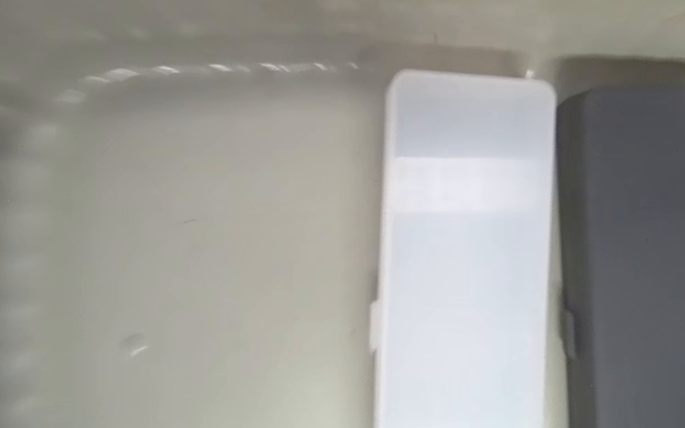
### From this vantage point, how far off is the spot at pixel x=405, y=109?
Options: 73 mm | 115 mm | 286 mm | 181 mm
181 mm

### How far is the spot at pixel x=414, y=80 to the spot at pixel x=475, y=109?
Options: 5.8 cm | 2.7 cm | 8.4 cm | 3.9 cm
2.7 cm

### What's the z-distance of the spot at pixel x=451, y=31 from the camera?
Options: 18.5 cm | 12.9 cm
18.5 cm

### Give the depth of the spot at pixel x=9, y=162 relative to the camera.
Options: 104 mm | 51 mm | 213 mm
213 mm

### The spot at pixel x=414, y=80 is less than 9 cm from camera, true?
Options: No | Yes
No

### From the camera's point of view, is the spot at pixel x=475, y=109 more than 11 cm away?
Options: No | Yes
Yes

